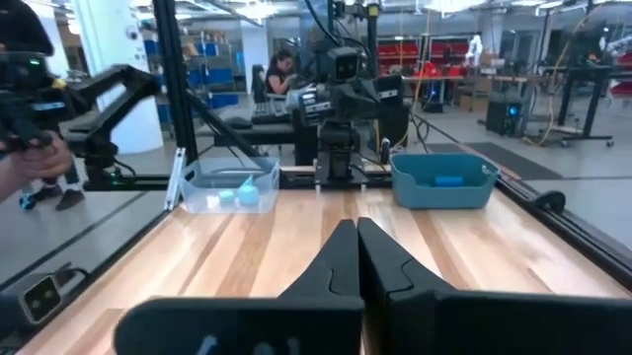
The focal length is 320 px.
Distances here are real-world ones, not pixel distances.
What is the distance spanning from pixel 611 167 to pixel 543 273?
3.664m

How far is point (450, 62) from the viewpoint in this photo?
407.4 cm

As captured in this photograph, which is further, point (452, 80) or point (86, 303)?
point (452, 80)

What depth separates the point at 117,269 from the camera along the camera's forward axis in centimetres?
47.5

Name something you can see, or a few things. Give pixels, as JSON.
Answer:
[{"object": "dark blue block", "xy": [449, 181]}]

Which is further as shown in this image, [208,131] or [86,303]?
[208,131]

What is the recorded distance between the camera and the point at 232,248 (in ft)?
1.731

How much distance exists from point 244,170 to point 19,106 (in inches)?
16.35

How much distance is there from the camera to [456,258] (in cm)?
47.7

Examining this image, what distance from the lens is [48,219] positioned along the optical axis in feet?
7.368

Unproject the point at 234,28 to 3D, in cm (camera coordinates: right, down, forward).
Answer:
(-99.0, -172.7, 366.5)

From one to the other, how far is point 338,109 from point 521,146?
13.212 feet

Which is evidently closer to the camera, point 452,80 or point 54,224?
point 54,224

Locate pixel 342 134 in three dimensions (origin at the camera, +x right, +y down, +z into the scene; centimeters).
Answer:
(4.9, -9.7, 72.1)

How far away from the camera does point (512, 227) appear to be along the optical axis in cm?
56.1

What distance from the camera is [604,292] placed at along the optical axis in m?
0.393

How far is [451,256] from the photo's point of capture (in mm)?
484

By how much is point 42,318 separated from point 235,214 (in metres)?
0.325
